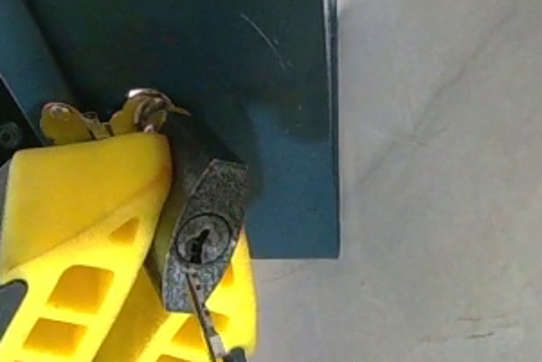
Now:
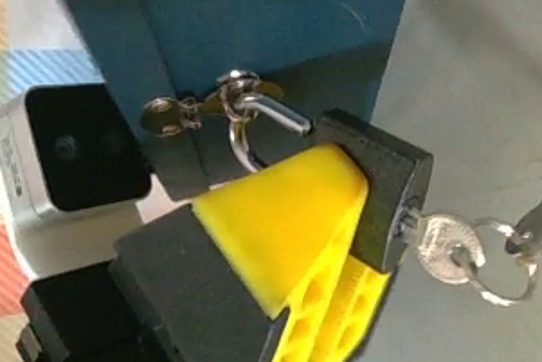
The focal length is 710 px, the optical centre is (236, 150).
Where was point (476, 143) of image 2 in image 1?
[415, 288]
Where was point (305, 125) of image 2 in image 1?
moved
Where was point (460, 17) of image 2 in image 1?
[432, 162]
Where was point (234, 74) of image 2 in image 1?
moved
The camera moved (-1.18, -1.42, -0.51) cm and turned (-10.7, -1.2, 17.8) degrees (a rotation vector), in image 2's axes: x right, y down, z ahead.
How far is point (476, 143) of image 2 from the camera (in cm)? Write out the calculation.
Same point in image 1: (415, 288)
Lens distortion: small
With the camera's turn undone = (415, 288) rotated by (10.7, 1.2, -17.8) degrees = (442, 93)
Parallax in y = 93 - 143 = -50 px
Pixels from centre = 93 - 150 = -57 px
Depth = (focal length · move down - pixels from centre · move ahead) / parallax = (710 · (-1.42) - (-57) · (-0.51)) / (-50) = (-1008.2 - 29.07) / (-50) = -1037.27 / (-50) = 20.7 cm
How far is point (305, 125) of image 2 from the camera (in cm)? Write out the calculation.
Same point in image 1: it moved, so can't triangulate
Depth ≈ 17.3 cm
